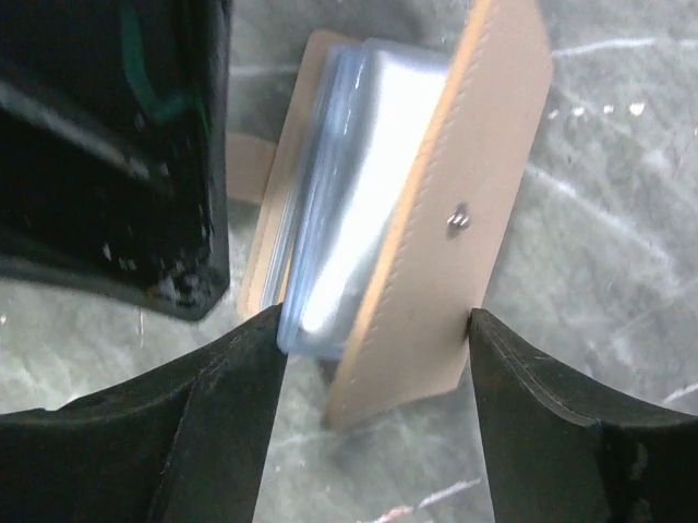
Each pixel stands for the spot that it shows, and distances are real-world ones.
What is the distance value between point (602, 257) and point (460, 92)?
0.10 meters

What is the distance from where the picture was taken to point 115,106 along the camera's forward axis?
0.252 ft

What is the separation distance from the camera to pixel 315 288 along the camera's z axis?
0.14 metres

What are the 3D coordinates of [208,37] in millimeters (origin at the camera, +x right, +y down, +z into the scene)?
(-22, -36, 77)

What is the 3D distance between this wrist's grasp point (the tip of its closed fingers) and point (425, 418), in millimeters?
48

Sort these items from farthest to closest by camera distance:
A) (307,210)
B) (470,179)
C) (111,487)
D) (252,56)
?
(252,56) → (307,210) → (470,179) → (111,487)

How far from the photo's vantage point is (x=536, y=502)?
77 millimetres

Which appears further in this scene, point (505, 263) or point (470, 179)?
point (505, 263)

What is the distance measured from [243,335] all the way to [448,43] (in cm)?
12.2

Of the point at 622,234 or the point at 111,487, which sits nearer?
the point at 111,487

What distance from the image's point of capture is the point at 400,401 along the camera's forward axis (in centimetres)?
12.9

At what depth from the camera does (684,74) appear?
0.15m

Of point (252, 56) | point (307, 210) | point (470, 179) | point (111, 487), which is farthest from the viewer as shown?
point (252, 56)

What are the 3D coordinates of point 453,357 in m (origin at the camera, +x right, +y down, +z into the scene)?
(0.033, 0.031, 0.149)

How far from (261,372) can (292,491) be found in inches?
3.05

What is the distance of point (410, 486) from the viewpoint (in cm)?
17.2

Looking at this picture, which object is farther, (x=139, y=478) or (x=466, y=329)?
(x=466, y=329)

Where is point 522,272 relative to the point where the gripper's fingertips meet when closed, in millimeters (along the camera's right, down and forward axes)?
(53, -14, 15)

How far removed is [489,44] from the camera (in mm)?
101

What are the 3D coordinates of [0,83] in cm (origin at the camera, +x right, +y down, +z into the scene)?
(-4.5, -2.3, 6.5)

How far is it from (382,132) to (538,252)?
7.2 centimetres

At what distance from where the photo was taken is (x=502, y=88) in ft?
0.37

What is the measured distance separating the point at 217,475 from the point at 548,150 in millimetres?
142

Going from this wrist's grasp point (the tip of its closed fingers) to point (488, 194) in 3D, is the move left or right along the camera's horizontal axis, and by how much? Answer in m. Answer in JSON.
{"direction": "right", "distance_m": 0.030}

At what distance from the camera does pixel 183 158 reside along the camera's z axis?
0.09 meters

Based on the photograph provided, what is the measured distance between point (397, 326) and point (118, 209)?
2.52 inches

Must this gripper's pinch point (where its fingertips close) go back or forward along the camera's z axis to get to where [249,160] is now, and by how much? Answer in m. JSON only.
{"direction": "forward", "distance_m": 0.024}
